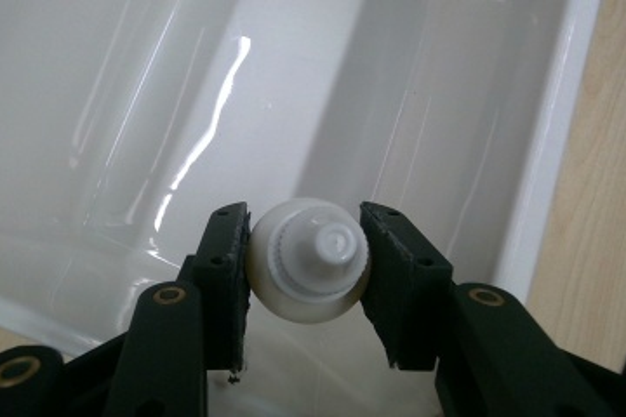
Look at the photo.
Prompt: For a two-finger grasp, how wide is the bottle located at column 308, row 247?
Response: 2.8 cm

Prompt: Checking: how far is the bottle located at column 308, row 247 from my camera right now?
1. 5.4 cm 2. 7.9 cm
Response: 2. 7.9 cm

